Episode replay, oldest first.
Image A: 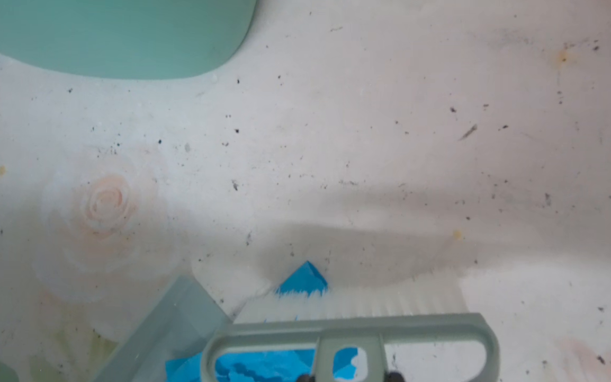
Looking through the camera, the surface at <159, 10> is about 17 centimeters away.
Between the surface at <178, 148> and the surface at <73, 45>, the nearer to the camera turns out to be the surface at <73, 45>.
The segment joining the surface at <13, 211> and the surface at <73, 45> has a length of 13 centimeters.
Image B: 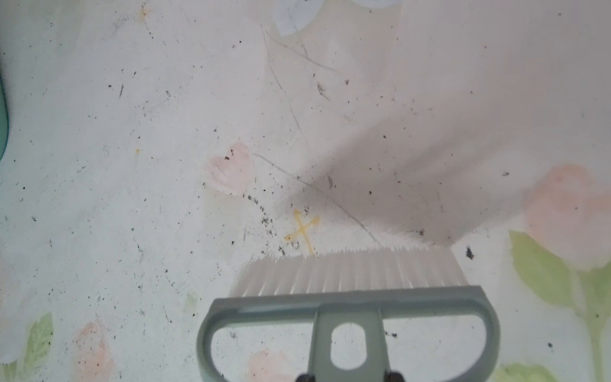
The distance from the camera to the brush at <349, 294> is 12 centimeters.
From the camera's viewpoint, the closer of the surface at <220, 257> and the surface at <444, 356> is the surface at <444, 356>.
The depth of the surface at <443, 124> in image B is 18 centimeters.
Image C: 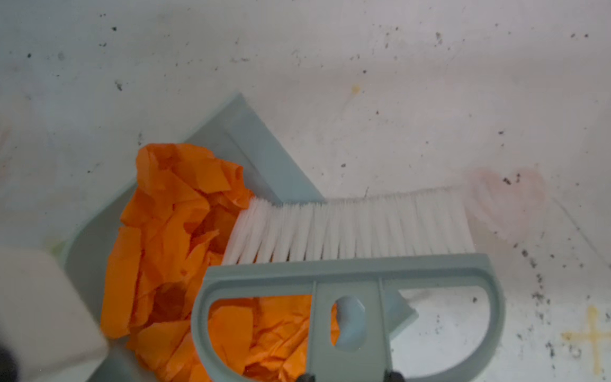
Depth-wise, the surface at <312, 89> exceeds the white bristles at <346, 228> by 3 centimeters.
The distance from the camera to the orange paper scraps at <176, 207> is 16 centimeters.
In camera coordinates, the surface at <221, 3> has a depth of 20 centimeters.
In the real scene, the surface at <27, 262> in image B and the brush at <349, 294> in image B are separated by 33 centimeters, point to point.
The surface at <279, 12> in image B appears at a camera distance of 24 centimeters.
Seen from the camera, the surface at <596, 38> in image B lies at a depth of 15 centimeters.
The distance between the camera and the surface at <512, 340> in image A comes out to 16 centimeters.
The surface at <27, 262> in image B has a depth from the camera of 34 centimeters.
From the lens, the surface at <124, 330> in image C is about 16 centimeters away.
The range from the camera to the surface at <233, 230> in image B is 24 centimeters.
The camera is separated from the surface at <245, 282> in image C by 13 centimeters.
